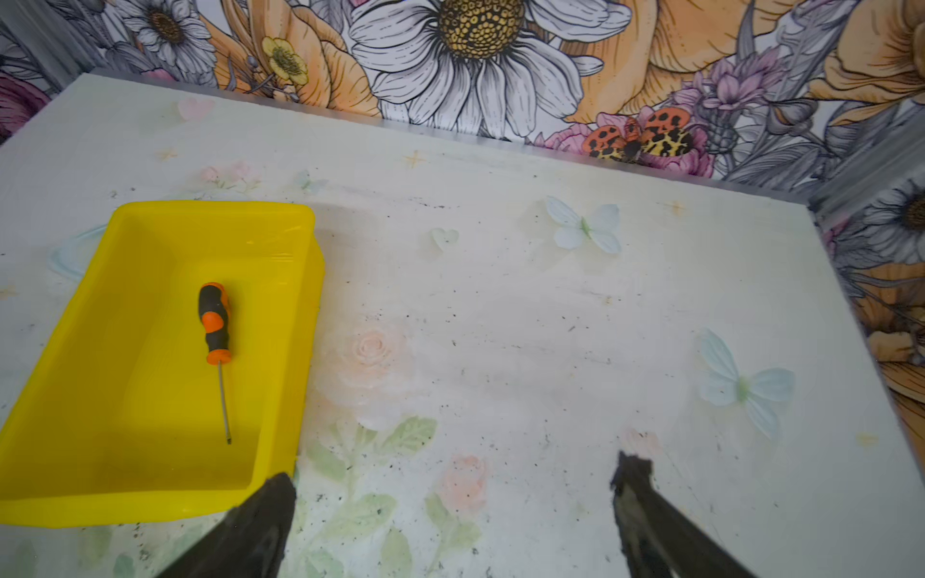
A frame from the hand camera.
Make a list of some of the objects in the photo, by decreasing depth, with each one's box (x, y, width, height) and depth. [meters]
orange and black screwdriver: [198, 283, 33, 162], 0.316 m
yellow plastic bin: [0, 201, 324, 326], 0.283 m

